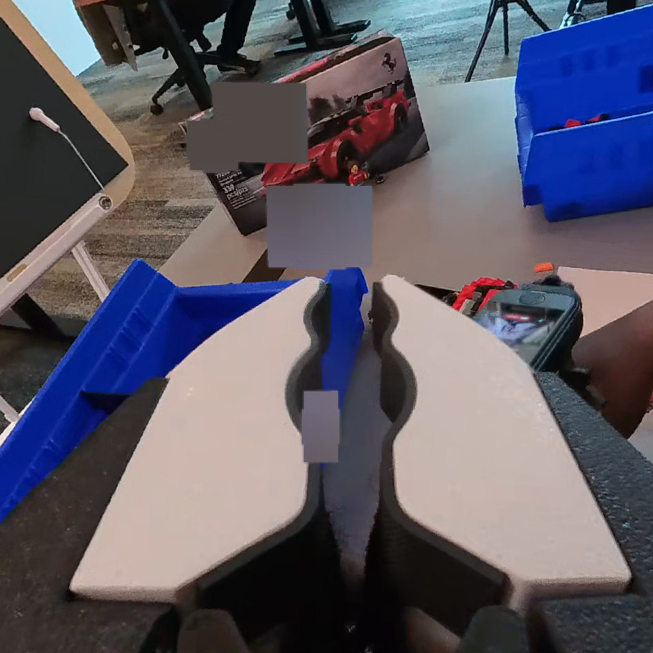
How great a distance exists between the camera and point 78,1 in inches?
98.54

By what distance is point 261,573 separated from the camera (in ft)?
0.225

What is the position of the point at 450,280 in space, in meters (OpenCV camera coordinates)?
(0.121, -0.044, 0.527)

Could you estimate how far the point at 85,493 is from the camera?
7.7cm

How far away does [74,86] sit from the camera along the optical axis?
1.719 feet

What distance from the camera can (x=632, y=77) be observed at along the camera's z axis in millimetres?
593

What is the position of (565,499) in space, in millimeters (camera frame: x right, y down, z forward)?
(32, 23, 72)

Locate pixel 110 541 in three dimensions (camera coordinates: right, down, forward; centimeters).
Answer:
(-2.6, 2.7, 7.1)

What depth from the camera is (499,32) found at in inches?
101.10

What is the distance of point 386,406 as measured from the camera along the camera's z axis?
11.0 centimetres

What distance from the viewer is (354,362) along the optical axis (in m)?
0.481

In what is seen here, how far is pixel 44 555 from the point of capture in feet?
0.228
